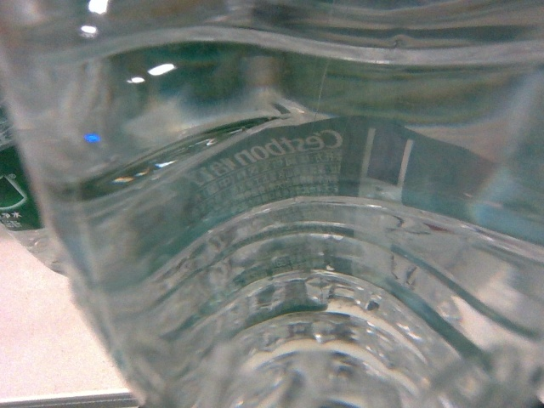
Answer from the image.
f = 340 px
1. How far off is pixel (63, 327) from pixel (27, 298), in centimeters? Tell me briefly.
I get 4.6 cm.
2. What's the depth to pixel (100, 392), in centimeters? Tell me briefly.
About 19.9 cm from the camera.
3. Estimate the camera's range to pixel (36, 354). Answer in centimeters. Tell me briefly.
Roughly 22.0 cm from the viewpoint.
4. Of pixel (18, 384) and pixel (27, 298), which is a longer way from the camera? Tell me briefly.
That would be pixel (27, 298).
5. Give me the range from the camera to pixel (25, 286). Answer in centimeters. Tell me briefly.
Maybe 26.0 cm.
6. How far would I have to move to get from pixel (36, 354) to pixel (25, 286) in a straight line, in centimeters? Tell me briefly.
roughly 6.4 cm
